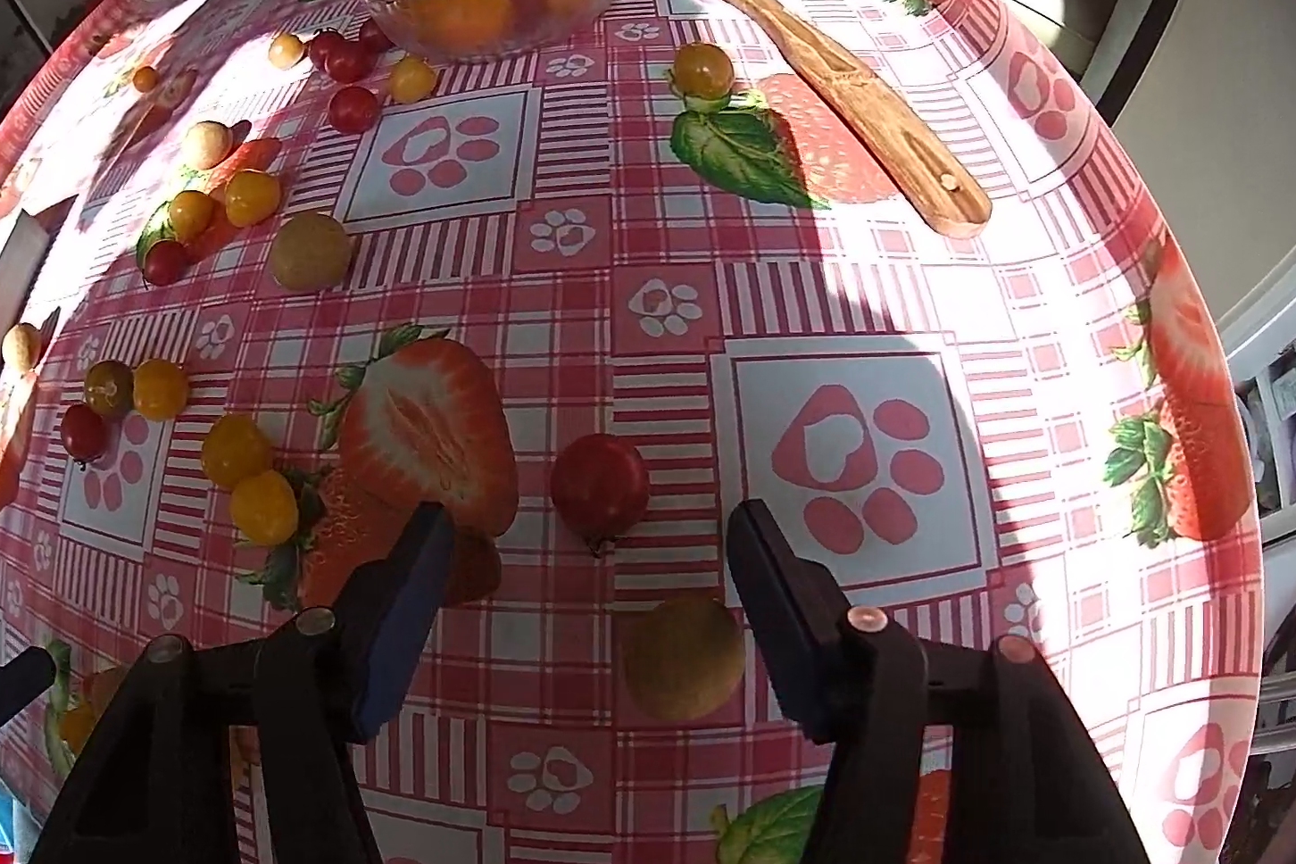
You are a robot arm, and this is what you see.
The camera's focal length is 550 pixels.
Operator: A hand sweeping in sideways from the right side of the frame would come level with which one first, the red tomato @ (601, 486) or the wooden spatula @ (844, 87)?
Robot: The wooden spatula
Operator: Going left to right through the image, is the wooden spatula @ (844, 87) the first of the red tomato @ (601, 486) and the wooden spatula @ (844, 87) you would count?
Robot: No
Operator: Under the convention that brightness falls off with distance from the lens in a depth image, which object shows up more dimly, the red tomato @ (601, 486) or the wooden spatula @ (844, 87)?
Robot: The wooden spatula
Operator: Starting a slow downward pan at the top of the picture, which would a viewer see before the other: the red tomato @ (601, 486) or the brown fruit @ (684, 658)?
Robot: The red tomato
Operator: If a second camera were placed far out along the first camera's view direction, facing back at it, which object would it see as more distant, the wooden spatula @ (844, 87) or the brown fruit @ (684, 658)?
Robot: The brown fruit
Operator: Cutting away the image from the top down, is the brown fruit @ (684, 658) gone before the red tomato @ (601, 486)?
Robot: No
